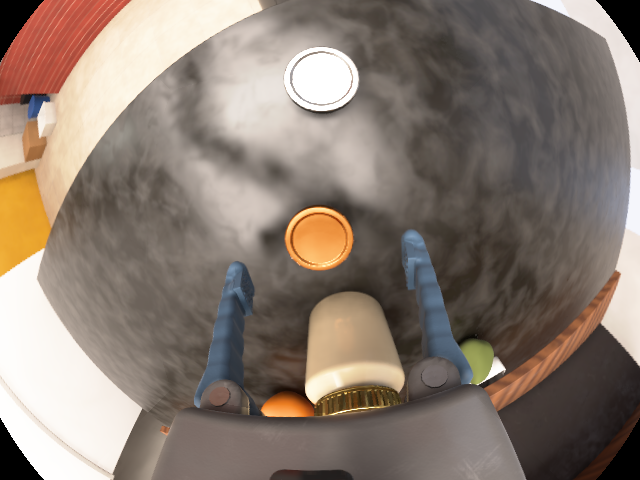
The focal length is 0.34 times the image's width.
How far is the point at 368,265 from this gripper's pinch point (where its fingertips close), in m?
0.062

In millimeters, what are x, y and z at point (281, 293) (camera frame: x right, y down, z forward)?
(-42, 58, 231)

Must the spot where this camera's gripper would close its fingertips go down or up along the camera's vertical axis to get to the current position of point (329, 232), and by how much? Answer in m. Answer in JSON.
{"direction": "up", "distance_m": 0.025}

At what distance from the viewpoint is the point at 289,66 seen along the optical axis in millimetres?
136

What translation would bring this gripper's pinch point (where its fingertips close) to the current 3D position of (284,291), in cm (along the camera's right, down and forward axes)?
(-4.2, 3.7, 5.4)

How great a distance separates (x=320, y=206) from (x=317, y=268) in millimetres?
58

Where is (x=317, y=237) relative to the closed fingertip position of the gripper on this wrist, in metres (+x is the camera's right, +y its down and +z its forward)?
(-0.006, -0.021, 0.016)

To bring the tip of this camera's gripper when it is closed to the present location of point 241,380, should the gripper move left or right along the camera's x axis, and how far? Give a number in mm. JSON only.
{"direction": "left", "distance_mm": 42}

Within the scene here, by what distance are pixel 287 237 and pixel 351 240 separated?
0.056m

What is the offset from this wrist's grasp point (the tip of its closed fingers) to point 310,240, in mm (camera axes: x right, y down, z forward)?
(-12, -18, 17)

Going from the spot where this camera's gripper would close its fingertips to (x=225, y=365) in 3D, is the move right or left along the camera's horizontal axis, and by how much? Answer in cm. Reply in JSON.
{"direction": "left", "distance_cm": 4.5}

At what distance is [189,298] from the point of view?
0.238 metres

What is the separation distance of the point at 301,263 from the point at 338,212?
2.26 inches

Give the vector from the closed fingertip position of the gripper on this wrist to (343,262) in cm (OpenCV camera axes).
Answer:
(2.0, 0.4, 4.1)

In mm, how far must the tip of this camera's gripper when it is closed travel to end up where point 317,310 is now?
69

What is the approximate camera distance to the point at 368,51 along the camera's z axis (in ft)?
0.463

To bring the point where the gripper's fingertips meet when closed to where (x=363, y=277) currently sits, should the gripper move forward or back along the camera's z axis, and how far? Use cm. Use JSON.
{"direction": "forward", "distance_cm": 4.7}

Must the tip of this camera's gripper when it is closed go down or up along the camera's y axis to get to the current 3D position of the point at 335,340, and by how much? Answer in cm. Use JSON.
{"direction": "down", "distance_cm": 6.2}

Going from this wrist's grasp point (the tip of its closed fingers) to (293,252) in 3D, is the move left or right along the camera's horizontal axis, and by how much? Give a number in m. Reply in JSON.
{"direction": "left", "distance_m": 0.027}

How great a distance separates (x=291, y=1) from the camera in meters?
0.118
